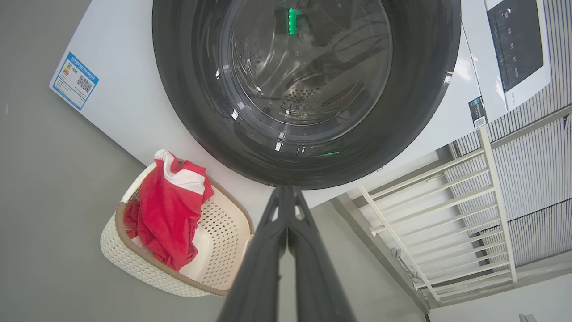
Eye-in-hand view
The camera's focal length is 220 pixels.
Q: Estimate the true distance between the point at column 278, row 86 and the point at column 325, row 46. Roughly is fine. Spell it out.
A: One hundred nineteen millimetres.
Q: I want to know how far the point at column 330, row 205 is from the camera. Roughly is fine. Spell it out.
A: One thousand six hundred seventy-five millimetres.
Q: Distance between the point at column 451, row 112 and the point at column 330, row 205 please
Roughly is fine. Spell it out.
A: One thousand three hundred six millimetres.
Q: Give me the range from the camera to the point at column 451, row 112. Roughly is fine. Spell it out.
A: Four hundred twenty-two millimetres.
